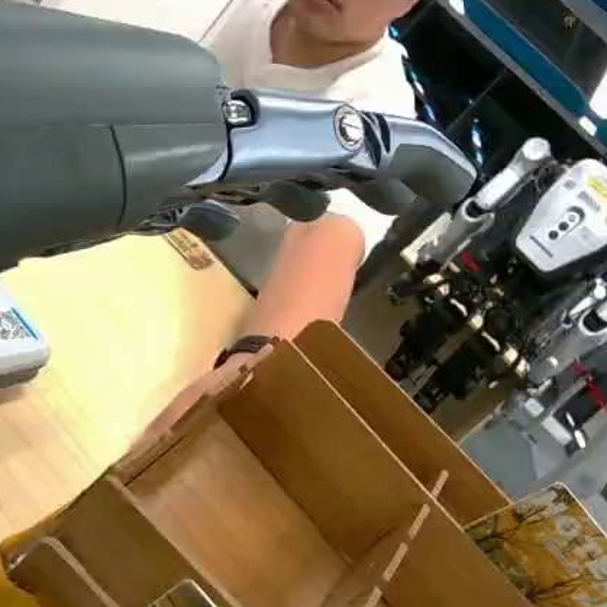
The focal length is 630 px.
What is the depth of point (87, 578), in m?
0.179
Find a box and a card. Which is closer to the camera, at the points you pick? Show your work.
Box: pixel (300, 500), depth ≈ 29.6 cm
Card: pixel (543, 541), depth ≈ 25.4 cm
Comparison: 25.4 < 29.6
Closer: card
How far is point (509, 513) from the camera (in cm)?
25.7
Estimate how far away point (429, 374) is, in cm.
241.8
